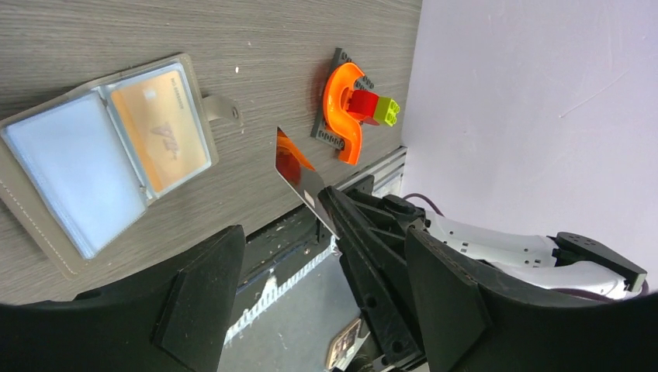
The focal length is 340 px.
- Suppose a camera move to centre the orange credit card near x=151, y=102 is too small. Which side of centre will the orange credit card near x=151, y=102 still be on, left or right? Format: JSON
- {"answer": "left"}
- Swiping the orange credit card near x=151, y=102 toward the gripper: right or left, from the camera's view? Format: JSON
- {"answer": "right"}
